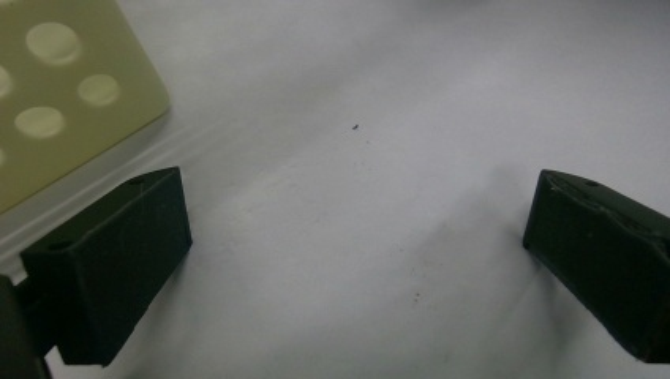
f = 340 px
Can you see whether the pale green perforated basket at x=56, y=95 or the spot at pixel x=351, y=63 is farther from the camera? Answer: spot at pixel x=351, y=63
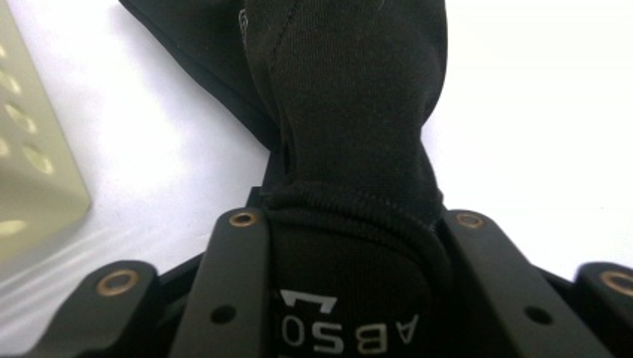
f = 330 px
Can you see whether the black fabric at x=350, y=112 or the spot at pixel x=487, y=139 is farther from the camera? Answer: spot at pixel x=487, y=139
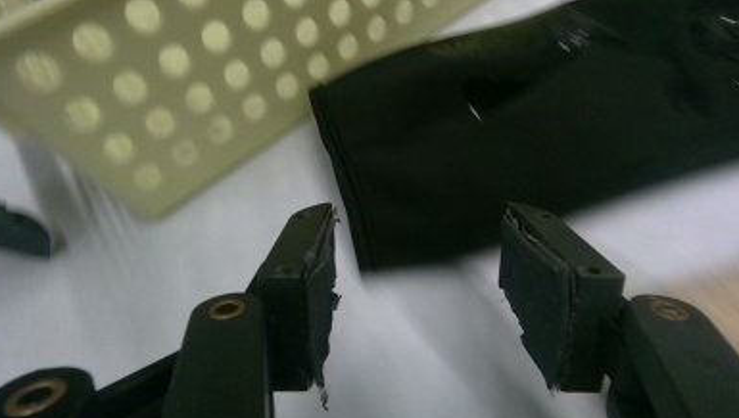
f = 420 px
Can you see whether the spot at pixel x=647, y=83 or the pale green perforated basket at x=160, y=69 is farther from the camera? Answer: spot at pixel x=647, y=83
